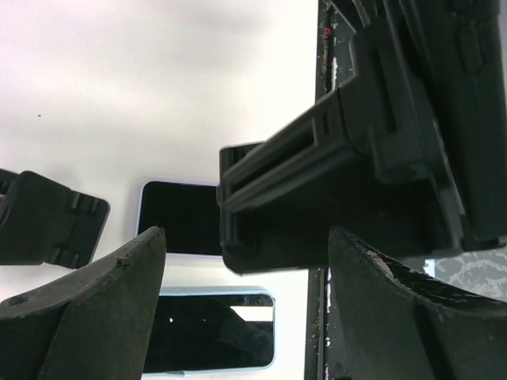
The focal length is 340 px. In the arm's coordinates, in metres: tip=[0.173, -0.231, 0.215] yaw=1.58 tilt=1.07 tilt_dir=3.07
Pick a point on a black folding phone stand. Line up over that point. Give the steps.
Black folding phone stand: pixel (36, 221)
Spot straight below the gripper: (243, 234)
Error right in the image ≈ -0.146 m
Error up in the image ≈ 0.017 m
Image right, in the arm's axes = (cos(yaw), sin(yaw)) = (cos(1.58), sin(1.58)) = (-0.009, 1.000)
Image up, in the arm's axes = (-sin(yaw), cos(yaw)) = (-1.000, -0.009)
Move = error right × image right + error up × image up = -0.146 × (-0.009, 1.000) + 0.017 × (-1.000, -0.009) = (-0.016, -0.146) m
Goal = tip + move = (0.173, -0.231) + (-0.016, -0.146) = (0.157, -0.377) m
Length of the move = √((-0.016)² + (-0.146)²) = 0.147 m
Already lined up (within 0.02 m)? 0.147 ≥ 0.02, so no
